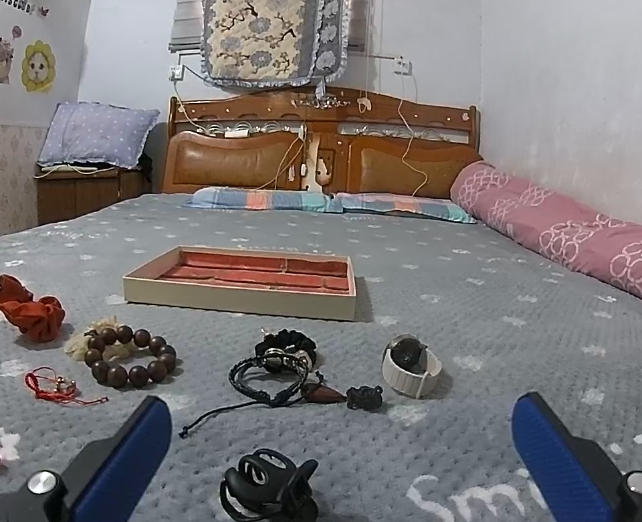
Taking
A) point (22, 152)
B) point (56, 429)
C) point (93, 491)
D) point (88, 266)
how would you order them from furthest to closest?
point (22, 152) → point (88, 266) → point (56, 429) → point (93, 491)

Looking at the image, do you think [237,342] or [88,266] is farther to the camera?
[88,266]

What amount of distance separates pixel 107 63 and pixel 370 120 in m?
1.742

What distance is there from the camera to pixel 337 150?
219.0 centimetres

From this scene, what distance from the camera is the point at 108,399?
1.010ft

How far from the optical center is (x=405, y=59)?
2195 millimetres

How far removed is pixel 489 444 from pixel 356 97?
222.5 cm

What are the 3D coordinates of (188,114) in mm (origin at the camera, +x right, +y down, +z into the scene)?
(-786, -865, 2238)

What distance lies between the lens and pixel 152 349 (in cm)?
39.9

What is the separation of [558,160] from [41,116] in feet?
8.688

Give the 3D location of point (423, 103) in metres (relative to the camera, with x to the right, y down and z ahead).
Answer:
(0.592, -0.927, 2.244)

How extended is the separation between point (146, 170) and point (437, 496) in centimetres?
233.9

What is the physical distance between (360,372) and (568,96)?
1.498m

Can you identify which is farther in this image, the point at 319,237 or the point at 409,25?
the point at 409,25

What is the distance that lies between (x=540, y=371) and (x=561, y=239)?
0.797 metres

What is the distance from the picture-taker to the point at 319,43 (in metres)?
2.069

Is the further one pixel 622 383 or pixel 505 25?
pixel 505 25

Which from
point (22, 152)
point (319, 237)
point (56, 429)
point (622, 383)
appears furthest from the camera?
point (22, 152)

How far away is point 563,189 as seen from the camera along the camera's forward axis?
1377 mm

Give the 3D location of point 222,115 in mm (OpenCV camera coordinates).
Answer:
(-575, -842, 2243)

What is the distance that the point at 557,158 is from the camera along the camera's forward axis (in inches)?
55.85

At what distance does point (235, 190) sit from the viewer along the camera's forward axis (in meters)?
1.844

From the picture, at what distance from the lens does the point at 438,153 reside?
85.42 inches
